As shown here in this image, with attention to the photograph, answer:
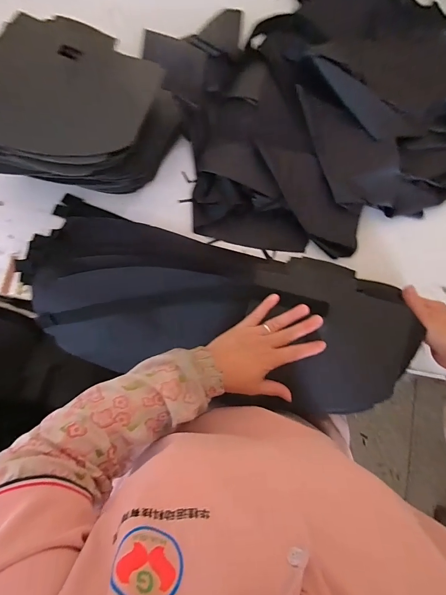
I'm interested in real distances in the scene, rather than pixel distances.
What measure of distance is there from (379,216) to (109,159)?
43.5 cm

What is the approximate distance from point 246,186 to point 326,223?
14.2cm

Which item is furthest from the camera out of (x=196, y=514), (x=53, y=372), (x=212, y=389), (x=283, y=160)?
(x=53, y=372)

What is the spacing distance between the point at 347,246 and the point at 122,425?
430 millimetres

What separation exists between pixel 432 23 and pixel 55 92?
668 mm

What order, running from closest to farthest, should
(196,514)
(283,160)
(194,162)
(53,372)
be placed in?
1. (196,514)
2. (283,160)
3. (194,162)
4. (53,372)

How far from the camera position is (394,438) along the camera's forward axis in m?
1.22

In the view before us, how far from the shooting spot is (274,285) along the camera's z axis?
458mm

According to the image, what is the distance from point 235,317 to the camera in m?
0.47

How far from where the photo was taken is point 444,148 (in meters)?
0.55

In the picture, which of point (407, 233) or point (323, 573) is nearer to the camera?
point (323, 573)

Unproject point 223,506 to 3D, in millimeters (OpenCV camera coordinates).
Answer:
(0, 158, 247)

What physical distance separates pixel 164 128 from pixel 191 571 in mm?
512

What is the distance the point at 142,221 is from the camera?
0.54m

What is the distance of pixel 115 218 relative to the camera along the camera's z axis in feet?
1.75

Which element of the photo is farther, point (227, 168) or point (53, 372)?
point (53, 372)

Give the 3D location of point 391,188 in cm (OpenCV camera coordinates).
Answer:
(27.2, -17.7, 52.7)

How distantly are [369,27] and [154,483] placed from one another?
75.2cm

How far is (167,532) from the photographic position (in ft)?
0.74

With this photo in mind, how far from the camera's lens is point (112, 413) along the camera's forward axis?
1.148 ft

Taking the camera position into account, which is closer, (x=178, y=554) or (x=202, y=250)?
(x=178, y=554)

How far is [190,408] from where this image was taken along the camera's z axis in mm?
376

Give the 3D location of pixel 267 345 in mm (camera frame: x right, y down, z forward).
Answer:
(60, 64, 436)
